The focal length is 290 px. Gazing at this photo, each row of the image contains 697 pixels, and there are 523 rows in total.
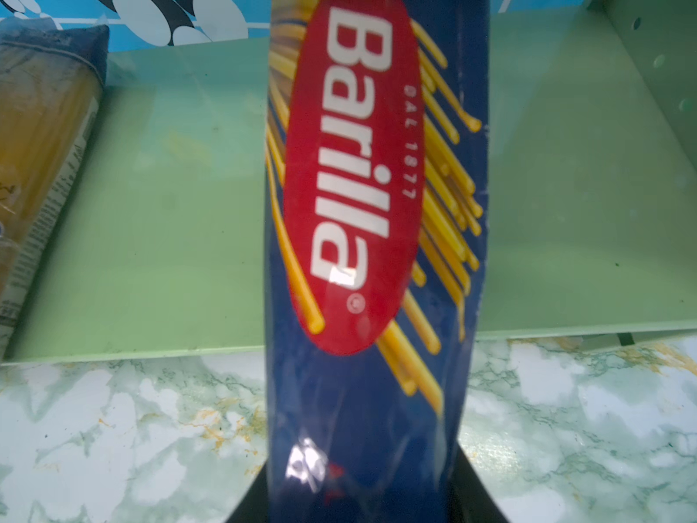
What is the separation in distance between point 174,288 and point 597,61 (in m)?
0.268

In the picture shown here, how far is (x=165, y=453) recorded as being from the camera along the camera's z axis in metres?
0.225

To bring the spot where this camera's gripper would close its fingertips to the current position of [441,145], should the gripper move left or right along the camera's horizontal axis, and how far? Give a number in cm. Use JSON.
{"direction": "right", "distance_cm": 1.9}

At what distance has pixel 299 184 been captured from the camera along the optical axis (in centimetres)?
6.2

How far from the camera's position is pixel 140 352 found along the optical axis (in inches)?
5.06

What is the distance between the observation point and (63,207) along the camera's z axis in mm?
158

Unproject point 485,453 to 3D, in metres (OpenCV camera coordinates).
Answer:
(0.099, 0.128, 0.211)

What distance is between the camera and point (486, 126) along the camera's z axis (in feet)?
0.219

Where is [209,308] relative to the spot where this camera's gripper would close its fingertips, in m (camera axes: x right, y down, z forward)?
(-0.065, -0.029, 0.037)

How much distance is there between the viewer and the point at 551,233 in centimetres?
13.6

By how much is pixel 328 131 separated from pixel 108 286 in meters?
0.139

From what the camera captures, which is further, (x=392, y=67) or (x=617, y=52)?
(x=617, y=52)

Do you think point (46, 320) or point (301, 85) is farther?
point (46, 320)

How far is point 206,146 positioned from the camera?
0.168 metres

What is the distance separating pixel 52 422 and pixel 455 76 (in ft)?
1.153

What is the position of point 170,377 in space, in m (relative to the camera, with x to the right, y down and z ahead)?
(-0.147, 0.089, 0.245)

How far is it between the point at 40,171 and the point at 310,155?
162 mm

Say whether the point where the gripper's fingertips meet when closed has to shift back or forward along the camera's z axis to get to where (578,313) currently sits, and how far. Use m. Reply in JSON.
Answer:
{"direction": "forward", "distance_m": 0.026}

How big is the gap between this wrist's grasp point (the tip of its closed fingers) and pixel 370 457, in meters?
0.048

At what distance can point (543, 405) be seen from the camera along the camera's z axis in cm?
21.9

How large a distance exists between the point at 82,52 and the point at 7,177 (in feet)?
0.272

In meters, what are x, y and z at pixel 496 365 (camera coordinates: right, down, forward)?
(0.117, 0.076, 0.231)

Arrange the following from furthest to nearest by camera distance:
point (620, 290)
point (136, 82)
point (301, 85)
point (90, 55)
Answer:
point (136, 82) → point (90, 55) → point (620, 290) → point (301, 85)

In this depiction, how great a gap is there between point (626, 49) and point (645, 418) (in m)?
0.237

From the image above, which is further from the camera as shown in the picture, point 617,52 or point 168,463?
point 168,463

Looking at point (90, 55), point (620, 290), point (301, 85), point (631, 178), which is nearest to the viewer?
point (301, 85)

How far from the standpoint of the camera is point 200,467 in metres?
0.220
